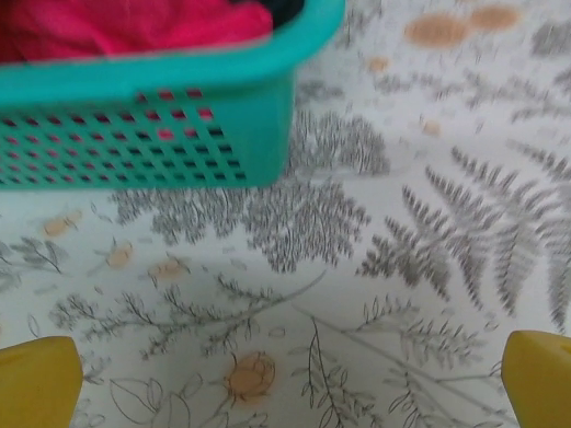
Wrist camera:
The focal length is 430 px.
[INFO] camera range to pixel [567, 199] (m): 0.20
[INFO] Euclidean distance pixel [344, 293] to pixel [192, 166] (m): 0.09
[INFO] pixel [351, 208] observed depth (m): 0.21
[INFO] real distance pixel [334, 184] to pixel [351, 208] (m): 0.02
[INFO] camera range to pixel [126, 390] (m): 0.18
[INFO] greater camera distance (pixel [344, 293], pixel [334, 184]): pixel [334, 184]
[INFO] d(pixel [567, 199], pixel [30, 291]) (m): 0.26
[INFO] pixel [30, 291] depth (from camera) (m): 0.21
